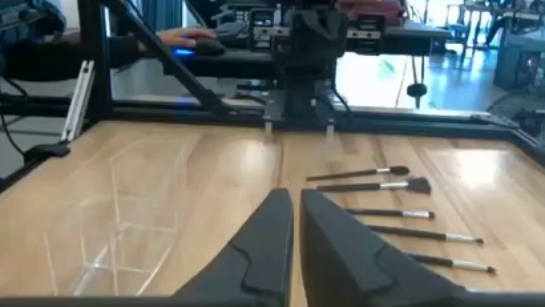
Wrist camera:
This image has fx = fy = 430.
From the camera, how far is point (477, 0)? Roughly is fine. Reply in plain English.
The depth is 4231 millimeters.
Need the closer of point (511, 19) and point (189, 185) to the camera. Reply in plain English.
Point (189, 185) is in front.
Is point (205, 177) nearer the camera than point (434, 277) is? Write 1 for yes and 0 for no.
0
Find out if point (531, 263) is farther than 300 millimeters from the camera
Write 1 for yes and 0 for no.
1
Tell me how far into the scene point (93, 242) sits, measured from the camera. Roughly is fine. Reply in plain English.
That's 424 millimeters.
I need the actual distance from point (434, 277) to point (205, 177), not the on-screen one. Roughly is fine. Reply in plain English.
Around 518 millimeters.
